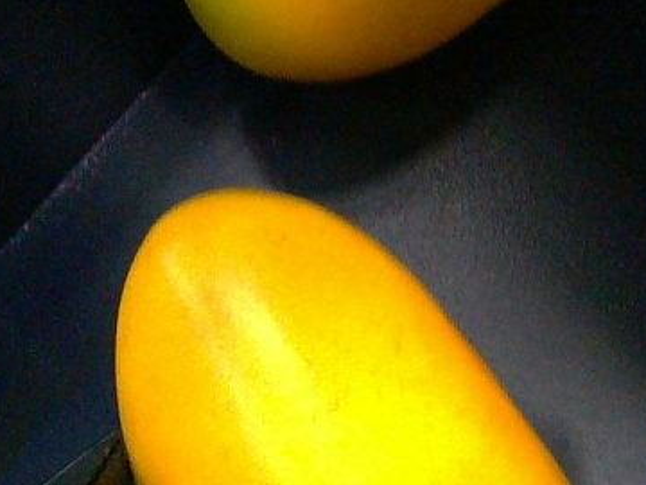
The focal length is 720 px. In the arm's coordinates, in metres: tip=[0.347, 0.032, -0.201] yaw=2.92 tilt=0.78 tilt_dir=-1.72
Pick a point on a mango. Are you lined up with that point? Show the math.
Mango: at (354, 482)
Going straight down, the gripper lands at: (408, 452)
Gap right in the image ≈ -0.006 m
Gap up in the image ≈ -0.003 m
Image right, in the arm's axes = (cos(yaw), sin(yaw)) = (cos(2.92), sin(2.92)) = (-0.976, 0.220)
Image up, in the arm's axes = (-sin(yaw), cos(yaw)) = (-0.220, -0.976)
Move = gap right × image right + gap up × image up = -0.006 × (-0.976, 0.220) + (-0.003) × (-0.220, -0.976) = (0.007, 0.002) m
Target = tip + move = (0.347, 0.032) + (0.007, 0.002) = (0.354, 0.034) m
Length of the move = √(0.007² + 0.002²) = 0.007 m
Lined up (within 0.02 m)? 0.007 < 0.02, so yes
